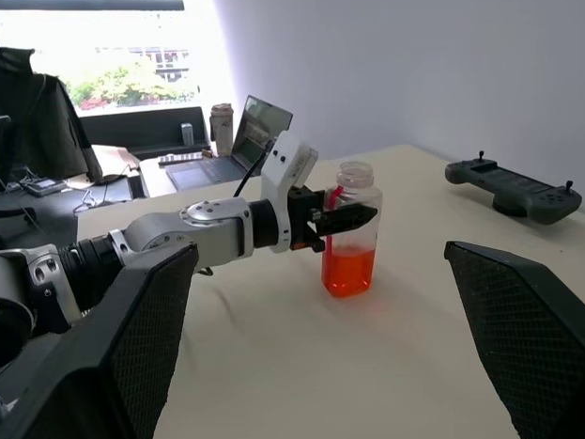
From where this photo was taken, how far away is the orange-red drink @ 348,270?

41.6 cm.

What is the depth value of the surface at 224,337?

38.1 cm.

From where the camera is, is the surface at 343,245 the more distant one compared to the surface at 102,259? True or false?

True.

